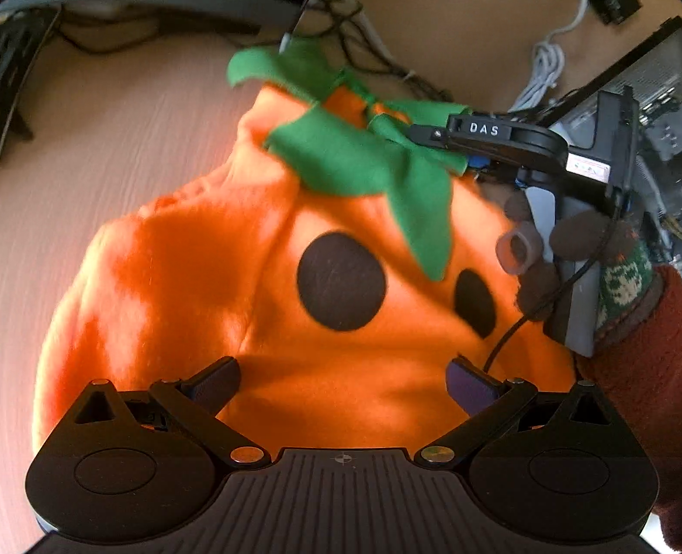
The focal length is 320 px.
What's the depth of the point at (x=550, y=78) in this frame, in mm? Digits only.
315
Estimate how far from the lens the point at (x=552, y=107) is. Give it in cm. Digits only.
33.5
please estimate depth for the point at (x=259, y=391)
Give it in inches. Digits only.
5.3
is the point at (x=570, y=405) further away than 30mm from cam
yes
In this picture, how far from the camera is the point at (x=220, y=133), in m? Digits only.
0.188
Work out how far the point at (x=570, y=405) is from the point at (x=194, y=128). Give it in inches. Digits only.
9.2
